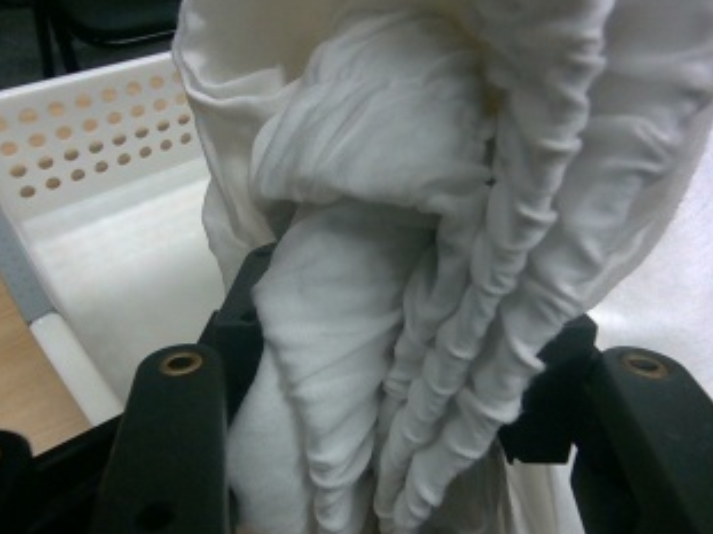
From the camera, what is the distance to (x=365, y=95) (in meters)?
0.07

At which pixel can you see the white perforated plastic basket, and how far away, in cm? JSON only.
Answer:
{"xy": [81, 163], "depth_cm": 29.7}

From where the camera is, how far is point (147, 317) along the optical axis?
278mm

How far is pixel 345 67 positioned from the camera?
0.07 m

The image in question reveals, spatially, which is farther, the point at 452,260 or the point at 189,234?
the point at 189,234

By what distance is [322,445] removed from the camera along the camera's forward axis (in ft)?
0.25

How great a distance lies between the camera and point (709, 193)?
0.431 ft

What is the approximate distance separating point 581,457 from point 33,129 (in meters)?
0.30

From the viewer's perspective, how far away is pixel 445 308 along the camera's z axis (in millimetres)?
71

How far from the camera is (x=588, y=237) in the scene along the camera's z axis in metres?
0.06

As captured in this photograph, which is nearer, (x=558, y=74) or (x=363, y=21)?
(x=558, y=74)

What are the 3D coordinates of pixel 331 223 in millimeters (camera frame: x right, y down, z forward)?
(-4, -7, 77)

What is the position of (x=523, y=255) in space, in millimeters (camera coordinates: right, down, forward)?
(20, -1, 61)

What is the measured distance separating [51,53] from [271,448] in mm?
1127

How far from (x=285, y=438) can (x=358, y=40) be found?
0.205ft

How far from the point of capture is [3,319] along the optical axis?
0.26 m

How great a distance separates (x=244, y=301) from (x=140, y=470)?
0.123 feet

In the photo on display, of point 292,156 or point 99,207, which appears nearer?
point 292,156
